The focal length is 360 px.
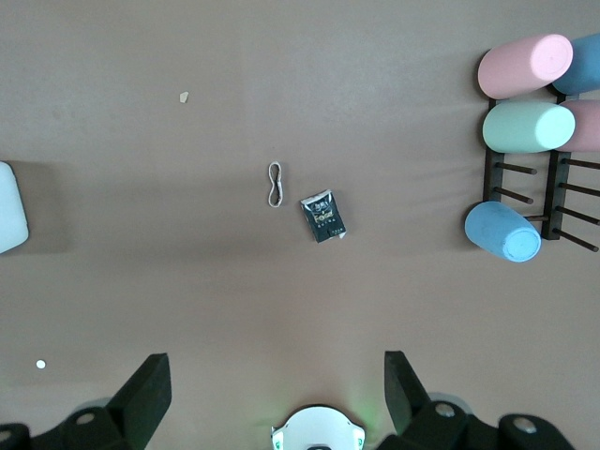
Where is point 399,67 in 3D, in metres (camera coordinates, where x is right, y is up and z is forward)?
(0.149, 0.243, 0.550)

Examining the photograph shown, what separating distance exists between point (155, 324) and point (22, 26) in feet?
1.70

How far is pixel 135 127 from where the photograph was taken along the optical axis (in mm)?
574

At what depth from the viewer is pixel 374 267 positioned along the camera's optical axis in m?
0.64

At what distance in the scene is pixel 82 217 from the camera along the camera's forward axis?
61.5cm

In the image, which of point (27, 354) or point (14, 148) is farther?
point (27, 354)

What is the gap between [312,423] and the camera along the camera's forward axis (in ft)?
2.28

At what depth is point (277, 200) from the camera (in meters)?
0.61

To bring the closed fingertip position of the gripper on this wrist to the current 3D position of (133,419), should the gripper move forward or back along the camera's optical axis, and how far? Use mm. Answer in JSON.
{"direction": "back", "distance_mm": 48}

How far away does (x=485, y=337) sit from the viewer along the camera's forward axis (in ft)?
2.23

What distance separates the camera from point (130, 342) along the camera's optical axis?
2.240 ft

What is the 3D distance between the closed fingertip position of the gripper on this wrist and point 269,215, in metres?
0.46

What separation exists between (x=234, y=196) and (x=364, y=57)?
0.30 metres

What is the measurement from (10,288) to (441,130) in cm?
79.9

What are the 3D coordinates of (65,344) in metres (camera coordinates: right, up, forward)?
(-0.451, -0.225, 0.684)

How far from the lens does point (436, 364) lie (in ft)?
2.29

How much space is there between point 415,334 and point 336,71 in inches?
19.06

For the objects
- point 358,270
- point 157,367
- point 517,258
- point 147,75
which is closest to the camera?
point 157,367

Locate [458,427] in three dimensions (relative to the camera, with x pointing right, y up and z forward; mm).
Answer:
(42, -54, 96)

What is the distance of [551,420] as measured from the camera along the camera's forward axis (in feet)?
2.40

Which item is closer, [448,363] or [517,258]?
[517,258]

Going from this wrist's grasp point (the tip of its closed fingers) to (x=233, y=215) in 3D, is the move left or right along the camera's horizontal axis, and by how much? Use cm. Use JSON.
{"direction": "left", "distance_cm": 10.5}

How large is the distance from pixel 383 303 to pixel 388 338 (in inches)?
2.99

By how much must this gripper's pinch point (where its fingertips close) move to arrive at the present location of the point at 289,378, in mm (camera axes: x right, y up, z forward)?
(-15, -236, 542)

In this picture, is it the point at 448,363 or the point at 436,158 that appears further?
the point at 448,363

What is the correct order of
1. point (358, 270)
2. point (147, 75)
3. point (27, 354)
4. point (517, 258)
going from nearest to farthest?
point (517, 258)
point (147, 75)
point (358, 270)
point (27, 354)

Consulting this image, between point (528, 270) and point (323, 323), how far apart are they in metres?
0.38
